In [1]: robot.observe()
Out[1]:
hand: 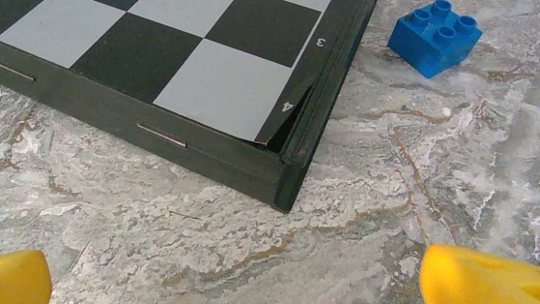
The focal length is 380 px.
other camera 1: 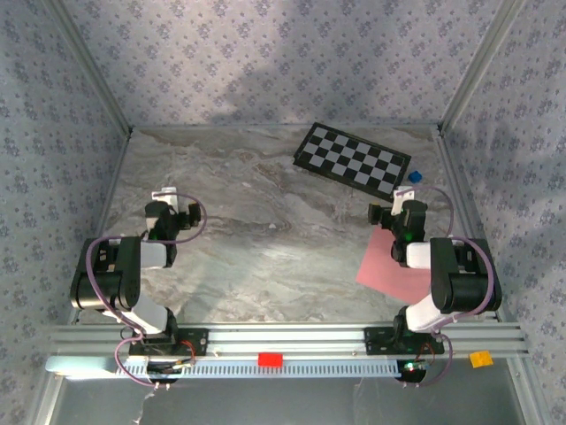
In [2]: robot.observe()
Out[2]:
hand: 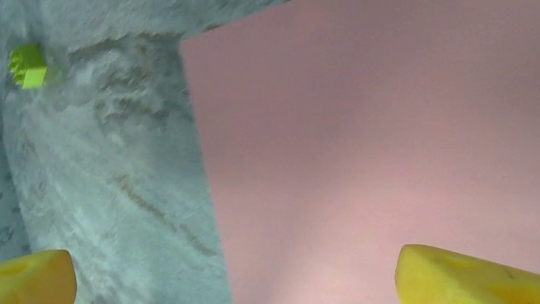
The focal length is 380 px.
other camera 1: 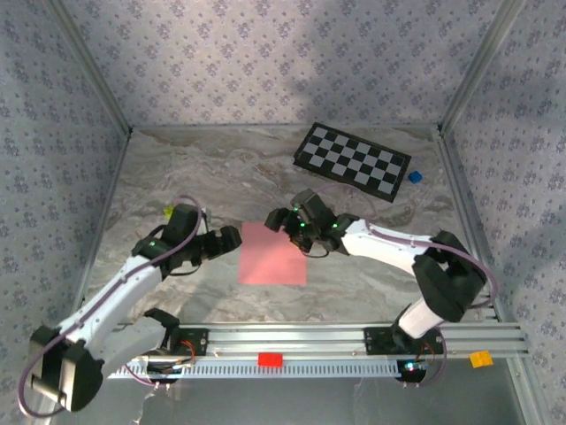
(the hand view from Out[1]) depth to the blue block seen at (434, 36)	198 millimetres
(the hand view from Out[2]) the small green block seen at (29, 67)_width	38 millimetres
